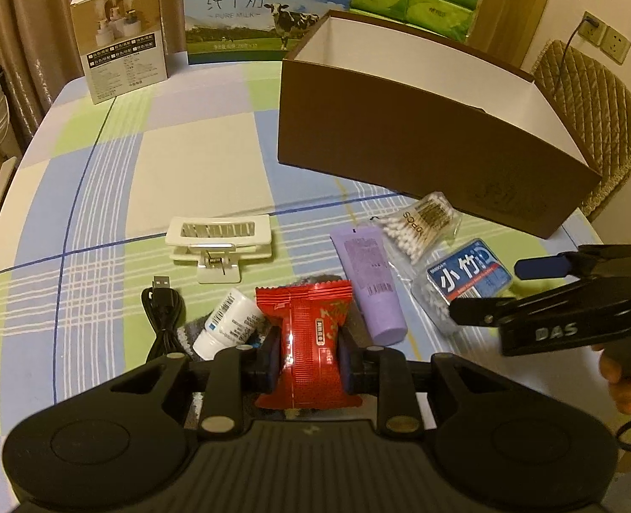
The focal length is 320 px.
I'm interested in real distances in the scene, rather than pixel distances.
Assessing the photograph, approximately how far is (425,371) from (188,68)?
1.834ft

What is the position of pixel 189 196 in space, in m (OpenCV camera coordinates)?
(-0.122, -0.058, 0.288)

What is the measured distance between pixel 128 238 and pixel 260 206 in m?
0.130

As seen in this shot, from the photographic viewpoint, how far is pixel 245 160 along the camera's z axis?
0.323 metres

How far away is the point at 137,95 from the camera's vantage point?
387mm

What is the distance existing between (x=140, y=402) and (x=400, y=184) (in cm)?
30.2

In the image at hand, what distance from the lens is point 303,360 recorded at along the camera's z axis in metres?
0.132

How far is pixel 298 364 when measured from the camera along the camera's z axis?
131mm

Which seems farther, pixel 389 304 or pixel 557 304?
pixel 389 304

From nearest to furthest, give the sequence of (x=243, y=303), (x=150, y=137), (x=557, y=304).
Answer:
1. (x=557, y=304)
2. (x=243, y=303)
3. (x=150, y=137)

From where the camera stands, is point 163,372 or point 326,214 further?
point 326,214

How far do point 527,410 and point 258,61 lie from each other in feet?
1.894

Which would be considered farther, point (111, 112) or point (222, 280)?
point (111, 112)

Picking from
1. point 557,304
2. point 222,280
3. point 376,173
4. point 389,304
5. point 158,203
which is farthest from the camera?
point 376,173

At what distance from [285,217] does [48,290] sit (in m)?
0.242

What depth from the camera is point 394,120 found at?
0.251 meters

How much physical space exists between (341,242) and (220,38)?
419 mm

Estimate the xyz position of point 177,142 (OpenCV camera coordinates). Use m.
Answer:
(-0.162, -0.134, 0.330)

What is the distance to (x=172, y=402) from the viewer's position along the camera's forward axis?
7.1cm

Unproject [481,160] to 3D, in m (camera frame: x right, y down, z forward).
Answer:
(0.157, -0.090, 0.259)

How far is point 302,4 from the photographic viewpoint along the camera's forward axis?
1.264ft

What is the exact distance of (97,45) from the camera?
0.968ft

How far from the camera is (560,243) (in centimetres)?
31.6
